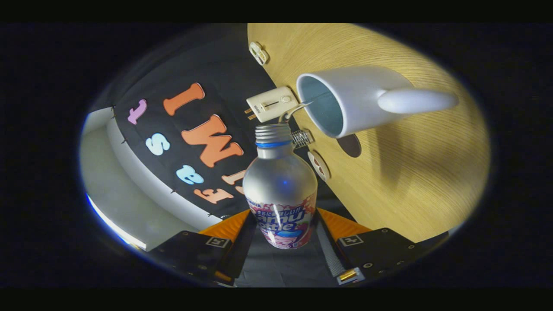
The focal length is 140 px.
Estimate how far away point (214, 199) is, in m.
1.227
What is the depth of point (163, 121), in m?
0.664
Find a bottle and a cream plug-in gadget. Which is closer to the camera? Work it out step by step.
Bottle: pixel (279, 182), depth ≈ 10.4 cm
Cream plug-in gadget: pixel (271, 103), depth ≈ 42.8 cm
Depths: 10.4 < 42.8
Answer: bottle
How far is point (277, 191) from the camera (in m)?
0.103
